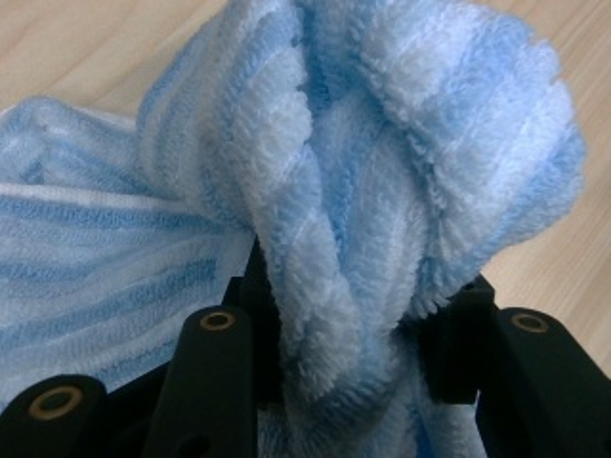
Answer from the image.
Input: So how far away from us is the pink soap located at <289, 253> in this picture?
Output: not in view
Input: Any towel in view? Return a boolean.
Output: true
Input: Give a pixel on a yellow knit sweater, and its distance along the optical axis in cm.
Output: yellow knit sweater not found
